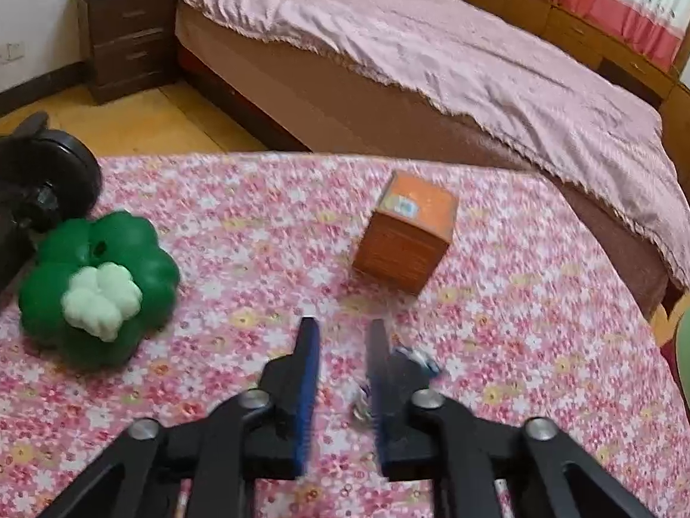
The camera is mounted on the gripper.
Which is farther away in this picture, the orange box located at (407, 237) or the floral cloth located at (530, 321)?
The floral cloth.
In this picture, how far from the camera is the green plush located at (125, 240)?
17 centimetres.
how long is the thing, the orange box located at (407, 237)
6 centimetres.
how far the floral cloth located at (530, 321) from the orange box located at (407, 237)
11 centimetres.
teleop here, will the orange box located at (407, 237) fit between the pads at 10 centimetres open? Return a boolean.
True
